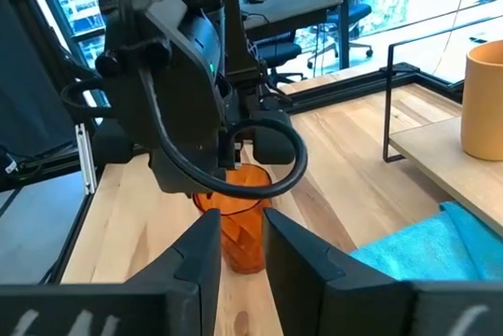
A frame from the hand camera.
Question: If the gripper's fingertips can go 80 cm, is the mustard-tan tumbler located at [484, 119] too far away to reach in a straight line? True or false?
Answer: false

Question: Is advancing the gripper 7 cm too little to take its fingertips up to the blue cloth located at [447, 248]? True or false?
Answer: true

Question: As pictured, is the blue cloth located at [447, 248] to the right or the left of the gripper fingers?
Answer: right

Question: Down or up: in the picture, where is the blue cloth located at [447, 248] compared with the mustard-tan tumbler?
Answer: down

